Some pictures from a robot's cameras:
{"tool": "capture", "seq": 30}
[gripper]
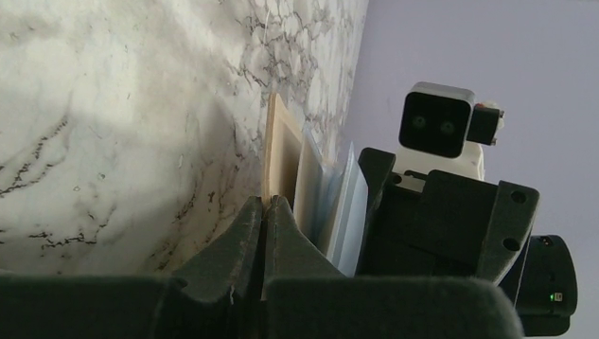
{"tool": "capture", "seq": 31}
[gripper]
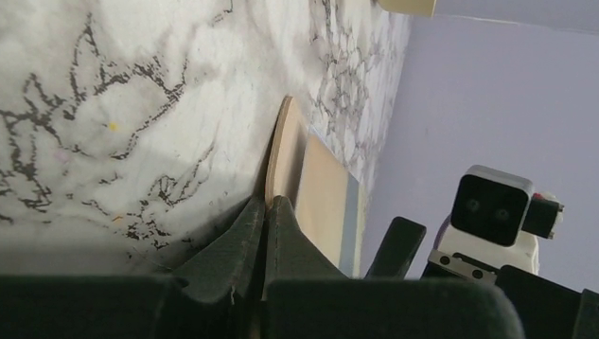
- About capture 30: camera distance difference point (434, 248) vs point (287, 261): 15 cm
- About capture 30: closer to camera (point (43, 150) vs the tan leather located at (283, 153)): point (43, 150)
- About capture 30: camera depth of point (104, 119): 10 cm
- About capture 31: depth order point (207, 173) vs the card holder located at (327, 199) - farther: the card holder located at (327, 199)
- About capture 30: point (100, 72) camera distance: 10 cm
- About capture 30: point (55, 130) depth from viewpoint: 9 cm
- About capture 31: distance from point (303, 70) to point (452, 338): 15 cm
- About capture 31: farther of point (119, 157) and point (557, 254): point (557, 254)
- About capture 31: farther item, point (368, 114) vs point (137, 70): point (368, 114)
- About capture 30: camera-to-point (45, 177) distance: 9 cm
